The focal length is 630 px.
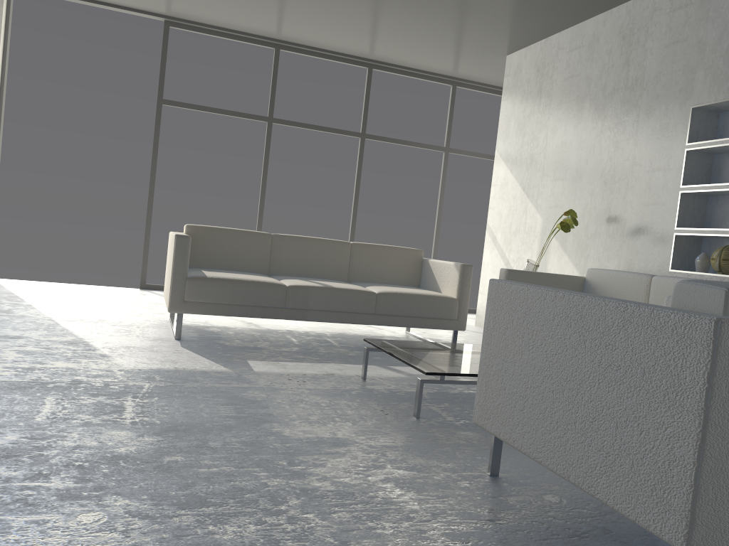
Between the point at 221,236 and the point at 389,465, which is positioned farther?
the point at 221,236

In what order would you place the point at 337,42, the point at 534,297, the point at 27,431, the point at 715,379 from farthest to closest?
the point at 337,42
the point at 27,431
the point at 534,297
the point at 715,379

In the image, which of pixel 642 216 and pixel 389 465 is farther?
pixel 642 216

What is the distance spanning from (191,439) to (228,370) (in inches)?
39.7

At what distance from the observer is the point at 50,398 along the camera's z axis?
220cm

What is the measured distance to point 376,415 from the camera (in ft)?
7.99

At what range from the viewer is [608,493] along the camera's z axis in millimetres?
1341

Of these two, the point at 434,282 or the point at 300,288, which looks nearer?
the point at 300,288

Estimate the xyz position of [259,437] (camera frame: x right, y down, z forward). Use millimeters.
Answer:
(-337, 529, 2026)

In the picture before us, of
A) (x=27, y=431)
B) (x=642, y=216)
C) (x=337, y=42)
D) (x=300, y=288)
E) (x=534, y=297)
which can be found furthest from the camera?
(x=337, y=42)

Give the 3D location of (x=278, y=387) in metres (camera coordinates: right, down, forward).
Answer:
(-0.37, 0.49, 2.71)

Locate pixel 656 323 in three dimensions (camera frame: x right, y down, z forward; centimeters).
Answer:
(58, 10, 126)

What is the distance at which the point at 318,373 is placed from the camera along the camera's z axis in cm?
307

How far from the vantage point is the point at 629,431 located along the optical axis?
51.1 inches

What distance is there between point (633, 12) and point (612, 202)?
1289mm

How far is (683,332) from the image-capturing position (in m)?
1.19

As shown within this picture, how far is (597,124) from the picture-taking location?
14.8ft

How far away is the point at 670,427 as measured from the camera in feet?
3.94

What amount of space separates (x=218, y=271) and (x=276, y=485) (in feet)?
8.02

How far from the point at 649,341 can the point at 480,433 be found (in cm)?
118

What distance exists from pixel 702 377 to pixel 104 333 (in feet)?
10.3

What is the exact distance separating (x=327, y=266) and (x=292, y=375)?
1.53m

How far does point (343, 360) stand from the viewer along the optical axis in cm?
347
